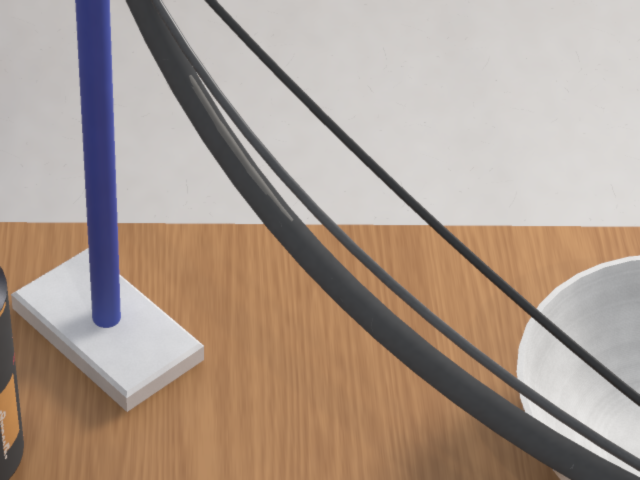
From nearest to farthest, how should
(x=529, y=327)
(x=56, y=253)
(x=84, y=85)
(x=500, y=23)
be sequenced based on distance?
(x=84, y=85) → (x=529, y=327) → (x=56, y=253) → (x=500, y=23)

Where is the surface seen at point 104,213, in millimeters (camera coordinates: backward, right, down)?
(-784, -105, -13)

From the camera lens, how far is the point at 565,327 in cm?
83.3

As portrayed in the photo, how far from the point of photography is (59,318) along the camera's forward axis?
33.29 inches

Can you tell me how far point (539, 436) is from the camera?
2.006 ft

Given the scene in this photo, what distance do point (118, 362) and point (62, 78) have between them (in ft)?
5.47

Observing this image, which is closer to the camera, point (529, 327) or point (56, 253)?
point (529, 327)

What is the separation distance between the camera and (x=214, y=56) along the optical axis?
2.50m

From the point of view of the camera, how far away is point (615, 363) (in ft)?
2.79

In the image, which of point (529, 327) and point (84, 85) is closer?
point (84, 85)

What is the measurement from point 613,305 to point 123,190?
1.50 metres

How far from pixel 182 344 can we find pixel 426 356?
0.23 m

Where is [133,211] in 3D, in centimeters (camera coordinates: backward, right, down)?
(-224.9, -25.9, -4.0)

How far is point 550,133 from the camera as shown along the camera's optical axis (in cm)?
242.3

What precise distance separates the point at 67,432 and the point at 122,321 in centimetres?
6.8

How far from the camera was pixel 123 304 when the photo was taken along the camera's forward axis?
2.806 feet

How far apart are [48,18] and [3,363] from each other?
6.154 ft

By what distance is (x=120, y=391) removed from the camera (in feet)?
2.68

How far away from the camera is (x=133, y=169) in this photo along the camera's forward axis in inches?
90.92

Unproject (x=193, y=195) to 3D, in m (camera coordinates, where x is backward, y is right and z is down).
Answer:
(-2.280, -0.178, -0.063)

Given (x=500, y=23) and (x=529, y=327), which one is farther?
(x=500, y=23)

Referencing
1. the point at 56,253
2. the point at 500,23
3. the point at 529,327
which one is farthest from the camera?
the point at 500,23

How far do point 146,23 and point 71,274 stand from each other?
235 mm
